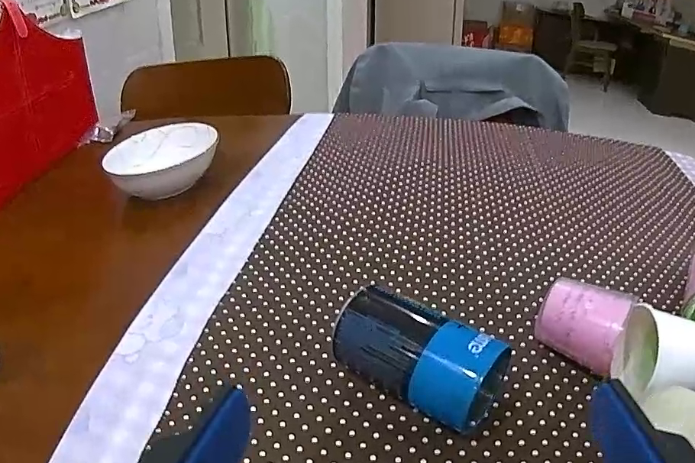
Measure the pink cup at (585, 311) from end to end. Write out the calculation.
True size: about 5.9 cm
Endpoints: (567, 358), (596, 285)
Size in the image = sqrt((596 - 567)^2 + (358 - 285)^2) = 79 px
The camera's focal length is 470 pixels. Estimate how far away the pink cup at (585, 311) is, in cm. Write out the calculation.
Depth = focal length * true size / size in the image = 470 * 5.9 / 79 = 35.1 cm
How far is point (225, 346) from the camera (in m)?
0.354
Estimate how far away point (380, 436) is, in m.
0.300
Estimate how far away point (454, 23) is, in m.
3.495
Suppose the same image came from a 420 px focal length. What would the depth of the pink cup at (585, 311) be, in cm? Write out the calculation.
Depth = focal length * true size / size in the image = 420 * 5.9 / 79 = 31.4 cm
